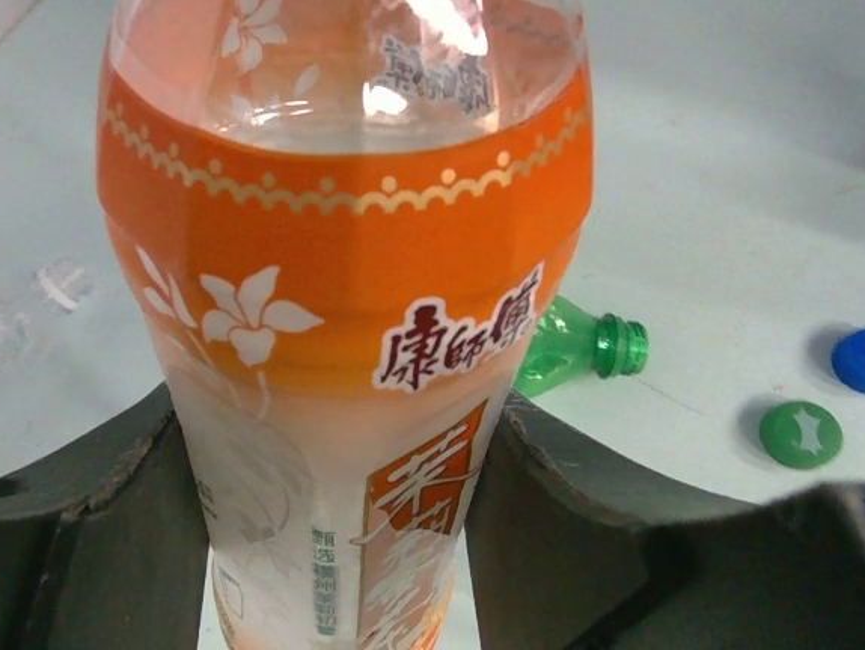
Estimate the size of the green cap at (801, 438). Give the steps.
Real size ≈ 2.9 cm
Opposite edges: (801, 401), (801, 468)
Apparent size = 468 - 401 = 67 px
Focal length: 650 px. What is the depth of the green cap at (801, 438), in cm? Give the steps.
Distance from the camera = focal length * real size / apparent size = 650 * 2.9 / 67 = 28.1 cm
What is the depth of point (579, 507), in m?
0.069
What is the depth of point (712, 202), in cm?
35.3
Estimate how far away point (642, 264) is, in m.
0.347
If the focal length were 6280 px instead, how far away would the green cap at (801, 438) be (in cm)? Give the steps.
Distance from the camera = focal length * real size / apparent size = 6280 * 2.9 / 67 = 271.8 cm
